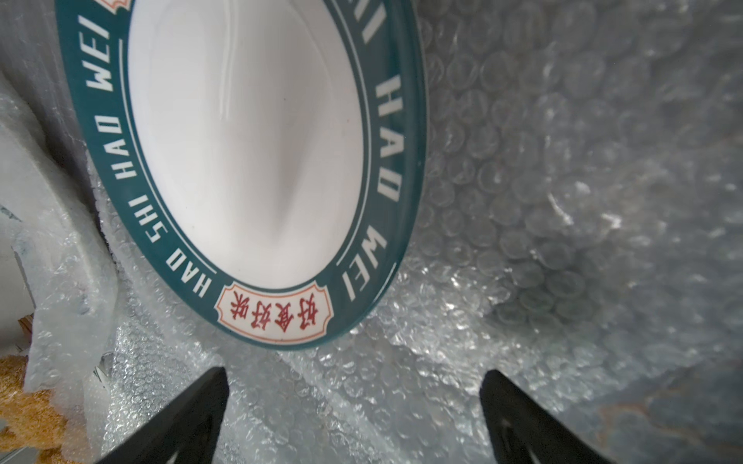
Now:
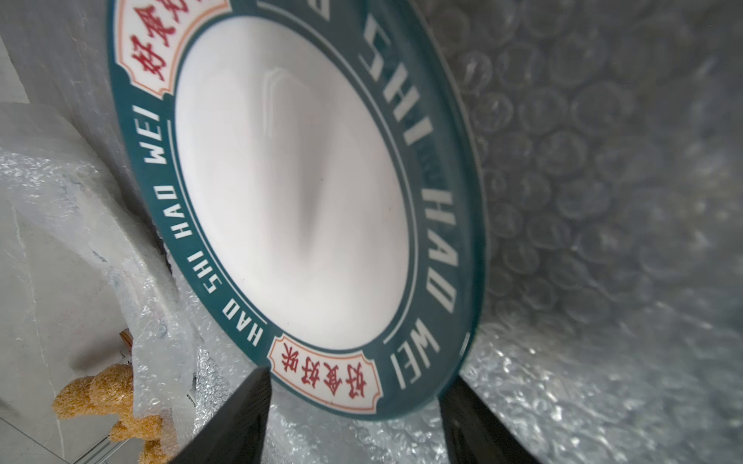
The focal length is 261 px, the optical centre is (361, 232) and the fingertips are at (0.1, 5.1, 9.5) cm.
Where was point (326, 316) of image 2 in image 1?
[281, 256]
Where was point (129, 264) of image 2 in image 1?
[47, 219]
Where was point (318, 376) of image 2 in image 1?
[269, 318]
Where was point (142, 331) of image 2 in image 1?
[52, 292]
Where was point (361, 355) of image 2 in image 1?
[314, 286]
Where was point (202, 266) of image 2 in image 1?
[145, 212]
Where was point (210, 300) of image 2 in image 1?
[152, 250]
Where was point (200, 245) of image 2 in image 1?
[145, 188]
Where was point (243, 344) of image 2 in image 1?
[188, 296]
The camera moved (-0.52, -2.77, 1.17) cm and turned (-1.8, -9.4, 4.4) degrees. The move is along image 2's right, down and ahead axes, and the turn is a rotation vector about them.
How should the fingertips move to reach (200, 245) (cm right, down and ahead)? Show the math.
Same point in image 1: (145, 188)
Lens distortion: small, but non-square pixels can throw off triangulation
Depth by eye ≈ 17.4 cm
Right of the camera = (x − centre x) × depth / focal length = (200 − 361) × 17.4 / 261 = -10.7 cm
Down from the camera = (y − centre y) × depth / focal length = (245 − 232) × 17.4 / 261 = 0.9 cm
From the fingertips = (right, down, depth) − fingertips = (-10.7, 0.9, 17.4) − (0.1, 5.1, 9.5) = (-10.8, -4.2, 7.9) cm
Would the fingertips close on that exact spot? no
